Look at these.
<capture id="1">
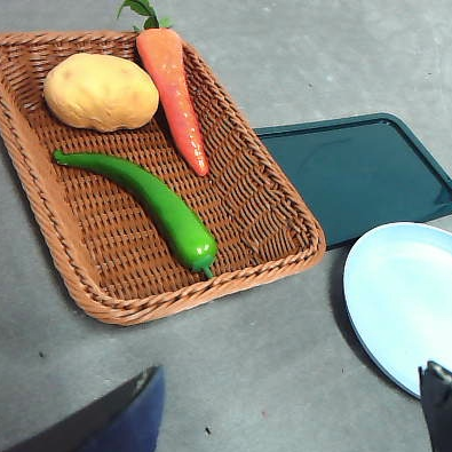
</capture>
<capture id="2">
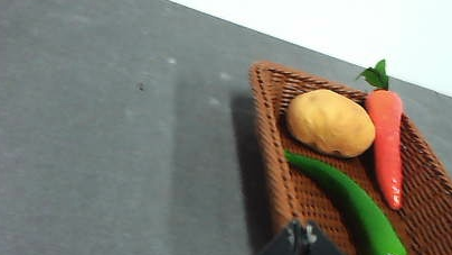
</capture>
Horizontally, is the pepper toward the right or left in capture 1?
left

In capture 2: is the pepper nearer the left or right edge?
right

